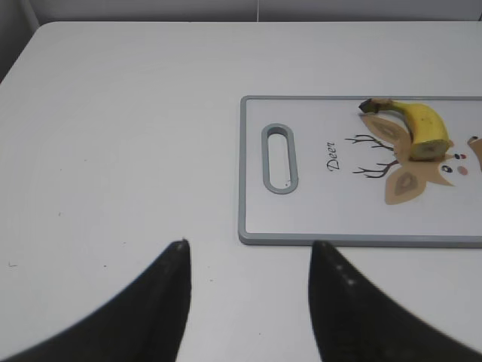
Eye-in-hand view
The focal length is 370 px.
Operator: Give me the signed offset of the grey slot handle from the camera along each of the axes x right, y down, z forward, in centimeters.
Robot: (3.9, -5.2, 47.5)
